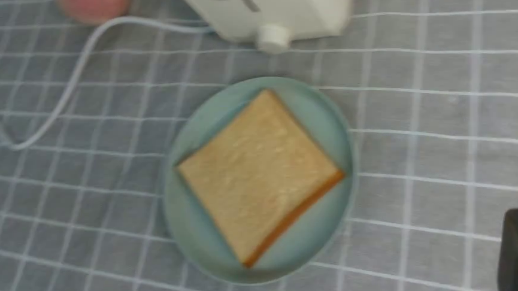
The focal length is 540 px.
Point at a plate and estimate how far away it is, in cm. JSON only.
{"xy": [306, 238], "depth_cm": 45.7}
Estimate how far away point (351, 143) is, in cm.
47.4
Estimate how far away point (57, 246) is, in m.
0.541
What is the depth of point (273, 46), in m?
0.504
